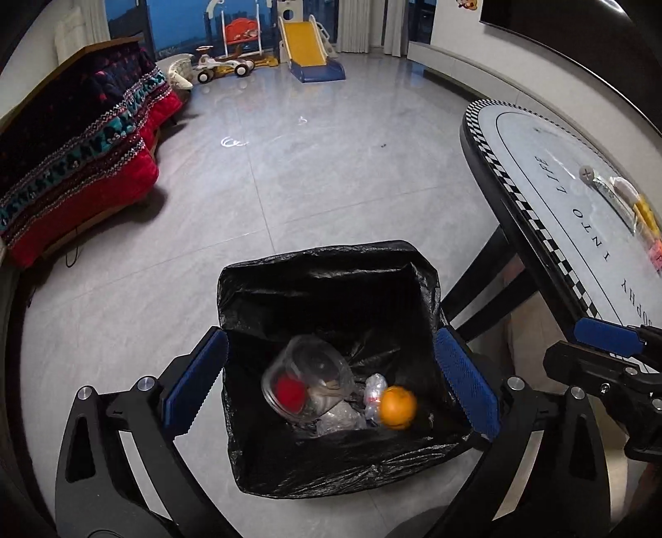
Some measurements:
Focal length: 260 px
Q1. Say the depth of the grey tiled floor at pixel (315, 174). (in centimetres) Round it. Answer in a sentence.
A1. The grey tiled floor at pixel (315, 174) lies at roughly 85 centimetres from the camera.

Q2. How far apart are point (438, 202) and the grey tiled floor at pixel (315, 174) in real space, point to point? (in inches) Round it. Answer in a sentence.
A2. Taking depth into account, point (438, 202) and the grey tiled floor at pixel (315, 174) are 17 inches apart.

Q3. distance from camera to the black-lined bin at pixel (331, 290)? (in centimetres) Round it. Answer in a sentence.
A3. Seen from the camera, the black-lined bin at pixel (331, 290) lies at a depth of 40 centimetres.

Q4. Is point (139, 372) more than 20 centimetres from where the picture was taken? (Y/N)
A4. Y.

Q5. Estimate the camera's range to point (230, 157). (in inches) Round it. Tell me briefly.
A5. Point (230, 157) is at a depth of 36 inches.

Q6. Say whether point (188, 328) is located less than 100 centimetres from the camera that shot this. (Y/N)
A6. Y.

